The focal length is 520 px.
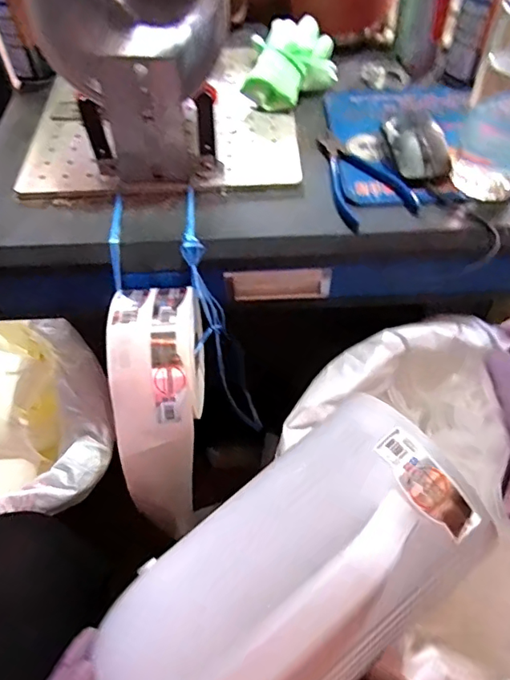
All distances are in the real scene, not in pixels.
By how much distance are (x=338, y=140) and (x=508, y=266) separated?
8.89 inches

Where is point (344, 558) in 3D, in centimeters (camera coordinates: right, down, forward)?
(5.3, 12.9, 30.5)

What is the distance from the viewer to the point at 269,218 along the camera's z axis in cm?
51.4

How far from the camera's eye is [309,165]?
1.817 ft

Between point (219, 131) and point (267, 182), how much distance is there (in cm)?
9.9

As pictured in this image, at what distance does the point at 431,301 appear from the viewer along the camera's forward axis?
1.902 feet

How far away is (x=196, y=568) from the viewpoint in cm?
38.2

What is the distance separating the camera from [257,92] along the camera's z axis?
1.963 feet

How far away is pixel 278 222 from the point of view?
0.512m

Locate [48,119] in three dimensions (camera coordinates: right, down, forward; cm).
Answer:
(-23.9, -25.5, 60.0)

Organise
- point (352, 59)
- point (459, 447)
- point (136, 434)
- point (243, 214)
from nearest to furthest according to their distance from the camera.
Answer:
point (136, 434) < point (243, 214) < point (459, 447) < point (352, 59)

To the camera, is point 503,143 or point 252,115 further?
point 252,115

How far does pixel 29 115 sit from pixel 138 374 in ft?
1.234

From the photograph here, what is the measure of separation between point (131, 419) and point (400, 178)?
0.361 meters

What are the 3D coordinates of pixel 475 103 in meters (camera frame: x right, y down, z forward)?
(0.200, -0.216, 0.471)

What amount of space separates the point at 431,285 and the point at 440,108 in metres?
0.248

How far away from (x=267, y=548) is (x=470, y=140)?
407 millimetres

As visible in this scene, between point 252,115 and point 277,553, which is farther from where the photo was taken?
point 252,115

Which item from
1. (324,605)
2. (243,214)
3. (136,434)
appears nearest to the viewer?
(324,605)

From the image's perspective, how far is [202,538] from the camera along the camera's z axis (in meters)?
0.396

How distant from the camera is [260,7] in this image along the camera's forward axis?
765mm

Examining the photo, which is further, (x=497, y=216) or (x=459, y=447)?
(x=459, y=447)

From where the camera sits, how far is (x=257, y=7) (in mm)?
764
